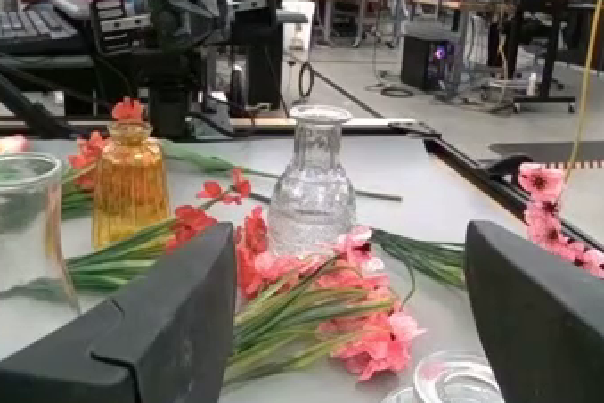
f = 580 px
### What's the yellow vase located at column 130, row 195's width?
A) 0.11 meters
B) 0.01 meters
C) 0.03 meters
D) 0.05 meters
D) 0.05 meters

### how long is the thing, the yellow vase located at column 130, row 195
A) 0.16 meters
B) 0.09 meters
B) 0.09 meters

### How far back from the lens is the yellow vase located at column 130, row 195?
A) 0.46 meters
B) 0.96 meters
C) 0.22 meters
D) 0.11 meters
A) 0.46 meters

